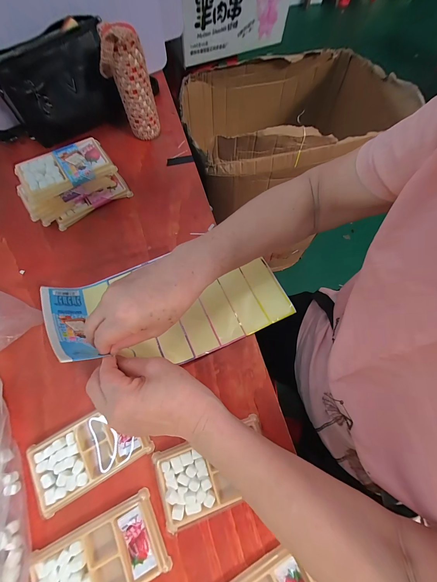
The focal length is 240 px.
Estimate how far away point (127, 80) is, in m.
0.398
